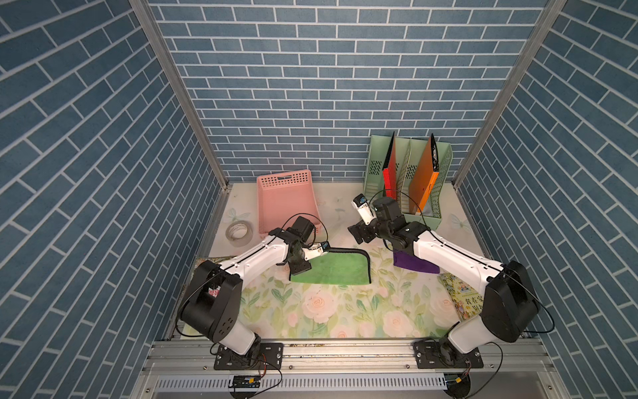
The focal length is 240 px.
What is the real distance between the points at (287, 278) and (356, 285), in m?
0.26
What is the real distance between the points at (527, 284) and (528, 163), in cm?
55.7
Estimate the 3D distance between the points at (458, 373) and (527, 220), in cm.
54.4
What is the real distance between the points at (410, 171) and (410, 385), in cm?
81.9
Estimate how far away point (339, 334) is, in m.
0.79
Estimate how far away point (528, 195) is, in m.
0.82
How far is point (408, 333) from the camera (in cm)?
79.9
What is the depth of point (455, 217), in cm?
110.8
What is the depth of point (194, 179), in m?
1.01
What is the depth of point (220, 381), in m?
0.71
